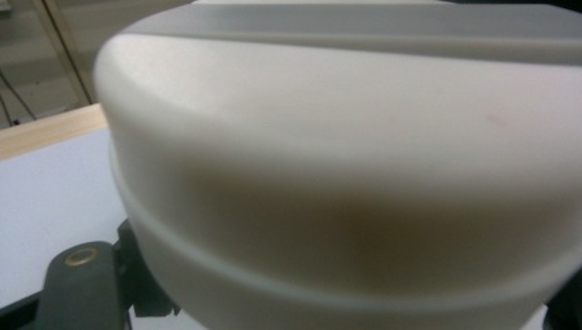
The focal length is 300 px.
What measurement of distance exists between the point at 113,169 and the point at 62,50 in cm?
122.6

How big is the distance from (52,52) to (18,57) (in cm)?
9.9

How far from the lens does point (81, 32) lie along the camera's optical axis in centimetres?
111.0

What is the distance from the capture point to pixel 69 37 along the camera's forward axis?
109.1 centimetres

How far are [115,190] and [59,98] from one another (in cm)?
127.4

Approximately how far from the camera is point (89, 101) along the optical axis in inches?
48.58

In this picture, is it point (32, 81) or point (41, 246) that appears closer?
point (41, 246)

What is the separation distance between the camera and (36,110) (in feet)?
3.66

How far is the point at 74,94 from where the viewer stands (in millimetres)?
1187

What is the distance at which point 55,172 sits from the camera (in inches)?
8.03

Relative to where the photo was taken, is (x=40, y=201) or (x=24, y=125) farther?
(x=24, y=125)

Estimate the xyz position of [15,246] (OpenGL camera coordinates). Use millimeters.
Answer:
(-146, -44, -157)

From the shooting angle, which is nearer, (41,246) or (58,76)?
(41,246)

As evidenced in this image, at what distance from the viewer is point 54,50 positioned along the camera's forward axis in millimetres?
1078

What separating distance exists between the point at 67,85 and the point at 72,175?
123.8 cm

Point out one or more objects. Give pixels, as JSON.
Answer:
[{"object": "lid", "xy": [343, 171]}]

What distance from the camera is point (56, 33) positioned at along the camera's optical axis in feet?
3.49

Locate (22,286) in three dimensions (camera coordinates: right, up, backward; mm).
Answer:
(-125, -57, -138)
